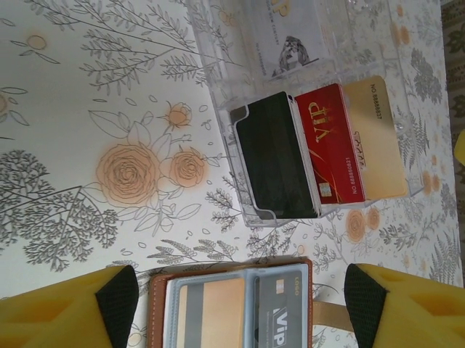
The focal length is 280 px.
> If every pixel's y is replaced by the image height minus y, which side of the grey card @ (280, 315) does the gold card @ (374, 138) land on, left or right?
right
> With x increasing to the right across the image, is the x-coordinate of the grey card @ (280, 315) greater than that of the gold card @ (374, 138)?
no
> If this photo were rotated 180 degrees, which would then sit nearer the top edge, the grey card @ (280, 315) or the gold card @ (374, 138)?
the grey card
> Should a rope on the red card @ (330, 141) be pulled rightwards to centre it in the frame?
no
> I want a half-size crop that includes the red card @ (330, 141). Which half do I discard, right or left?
left
